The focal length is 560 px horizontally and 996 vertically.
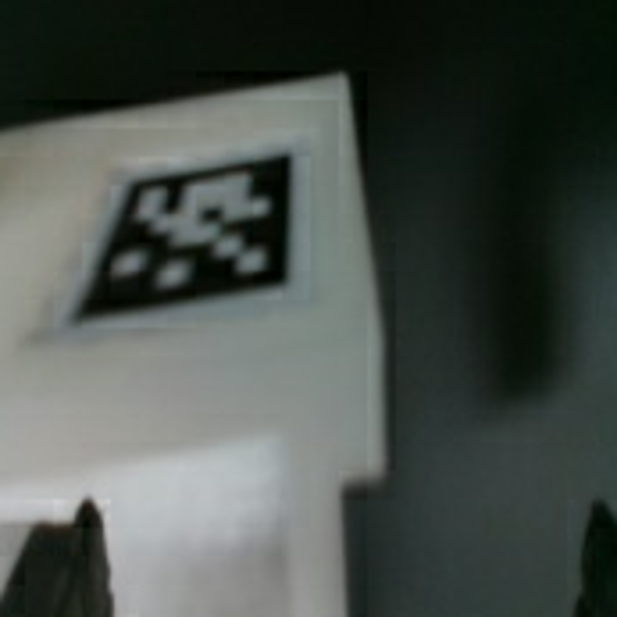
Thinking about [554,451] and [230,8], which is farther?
[554,451]

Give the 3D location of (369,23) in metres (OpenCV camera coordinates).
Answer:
(0.009, -0.023, 0.079)

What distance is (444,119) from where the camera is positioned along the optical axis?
0.08 m

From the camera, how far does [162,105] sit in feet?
0.27

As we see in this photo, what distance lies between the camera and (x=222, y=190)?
2.56 inches

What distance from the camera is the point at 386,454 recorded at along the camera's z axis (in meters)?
0.10

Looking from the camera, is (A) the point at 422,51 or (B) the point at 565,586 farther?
(B) the point at 565,586

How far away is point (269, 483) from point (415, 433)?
26 millimetres

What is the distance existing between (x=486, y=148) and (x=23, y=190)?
0.06 m

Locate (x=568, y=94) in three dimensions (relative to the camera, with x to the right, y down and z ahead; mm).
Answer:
(38, -18, 82)

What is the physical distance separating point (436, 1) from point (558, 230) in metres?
0.03

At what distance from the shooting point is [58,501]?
9.7 cm

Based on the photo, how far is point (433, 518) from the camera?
0.336 feet

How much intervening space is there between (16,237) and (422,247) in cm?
5.7

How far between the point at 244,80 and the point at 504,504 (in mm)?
62

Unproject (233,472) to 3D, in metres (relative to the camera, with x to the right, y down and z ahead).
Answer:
(-0.013, 0.016, 0.097)

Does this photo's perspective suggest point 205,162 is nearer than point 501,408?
Yes

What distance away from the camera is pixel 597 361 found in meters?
0.09

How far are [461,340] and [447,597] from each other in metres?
0.03

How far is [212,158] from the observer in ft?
0.23

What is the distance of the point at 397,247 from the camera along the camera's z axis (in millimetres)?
88
